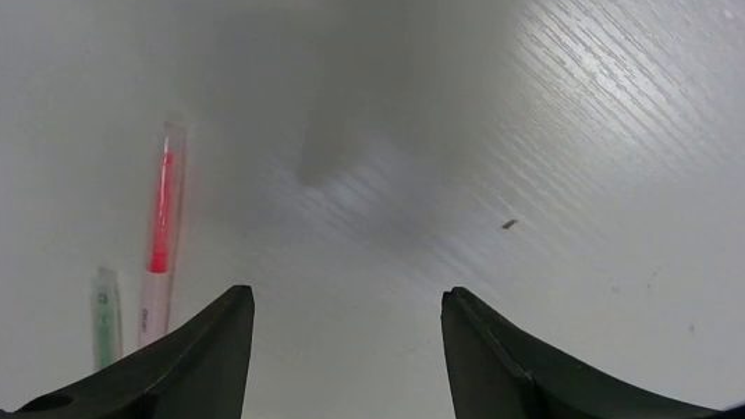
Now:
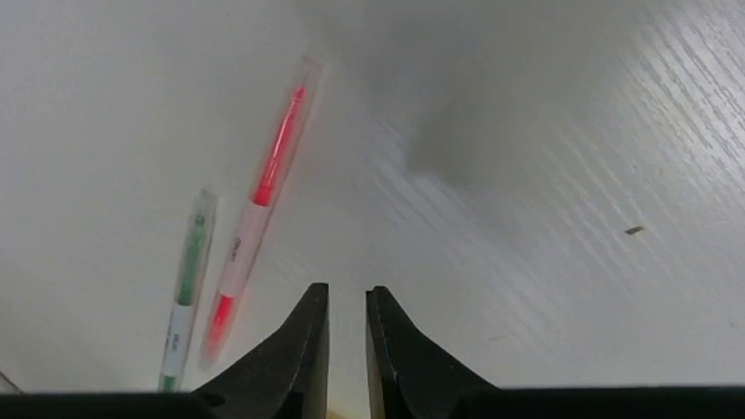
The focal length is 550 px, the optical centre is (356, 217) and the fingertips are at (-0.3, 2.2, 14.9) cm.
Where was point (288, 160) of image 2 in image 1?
[176, 224]
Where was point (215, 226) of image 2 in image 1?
[120, 299]
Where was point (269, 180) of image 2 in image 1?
[161, 246]
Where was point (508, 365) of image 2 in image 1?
[427, 374]
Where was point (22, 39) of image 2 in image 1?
out of view
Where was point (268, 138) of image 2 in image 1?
[149, 208]
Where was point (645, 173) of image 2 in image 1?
[506, 172]
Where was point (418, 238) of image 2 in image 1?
[319, 273]
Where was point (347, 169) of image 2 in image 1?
[235, 221]
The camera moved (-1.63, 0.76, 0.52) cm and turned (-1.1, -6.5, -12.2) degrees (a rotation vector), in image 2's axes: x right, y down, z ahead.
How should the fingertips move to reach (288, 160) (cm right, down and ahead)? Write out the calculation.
Match in image 1: (176, 224)
Lens distortion: small
With the camera's turn undone = (176, 224) rotated by (1.1, 6.5, 12.2) degrees = (246, 183)
Disparity in x = 246 - 288 = -42 px
Pixels from centre = 246 - 356 = -110 px
Depth = (focal length * move right - pixels from centre * move ahead) / disparity = (550 * (-1.63) - (-110) * 0.52) / (-42) = (-896.5 - (-57.2)) / (-42) = -839.3 / (-42) = 20.0 cm
Right of the camera = (x - centre x) * depth / focal length = (288 - 356) * 20.0 / 550 = -2.5 cm
Down from the camera = (y - centre y) * depth / focal length = (160 - 217) * 20.0 / 550 = -2.1 cm
Offset = (right, down, depth) - fingertips = (-2.5, -2.1, 20.0) - (-0.3, 2.2, 14.9) = (-2.2, -4.3, 5.1) cm
Between the fingers? no
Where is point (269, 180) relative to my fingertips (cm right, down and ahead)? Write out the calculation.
Match in image 1: (161, 246)
Lens distortion: small
With the camera's turn undone = (161, 246) rotated by (1.1, 6.5, 12.2) degrees = (228, 201)
Disparity in x = 228 - 269 = -41 px
Pixels from centre = 228 - 356 = -128 px
Depth = (focal length * move right - pixels from centre * move ahead) / disparity = (550 * (-1.63) - (-128) * 0.52) / (-41) = (-896.5 - (-66.56)) / (-41) = -829.94 / (-41) = 20.2 cm
Right of the camera = (x - centre x) * depth / focal length = (269 - 356) * 20.2 / 550 = -3.2 cm
Down from the camera = (y - centre y) * depth / focal length = (180 - 217) * 20.2 / 550 = -1.4 cm
Offset = (right, down, depth) - fingertips = (-3.2, -1.4, 20.2) - (-0.3, 2.2, 14.9) = (-2.9, -3.6, 5.3) cm
Between the fingers? no
